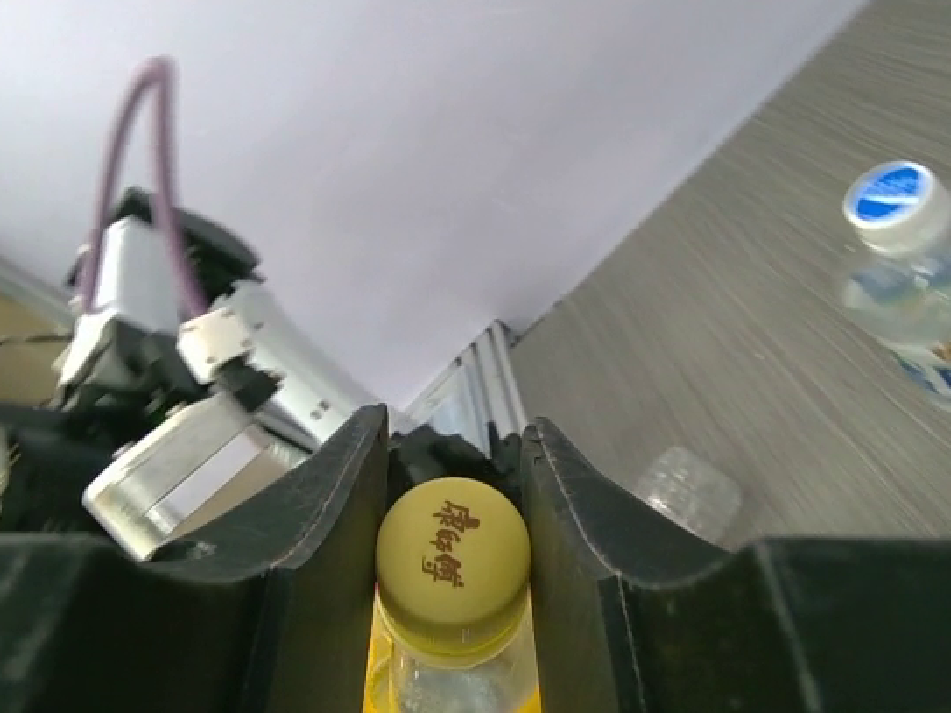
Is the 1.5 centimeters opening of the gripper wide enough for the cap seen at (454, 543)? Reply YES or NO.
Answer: NO.
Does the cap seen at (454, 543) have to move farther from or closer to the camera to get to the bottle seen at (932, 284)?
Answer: Farther.
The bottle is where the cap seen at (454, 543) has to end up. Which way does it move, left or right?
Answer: Right.
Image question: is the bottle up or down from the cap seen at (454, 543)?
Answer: Up.
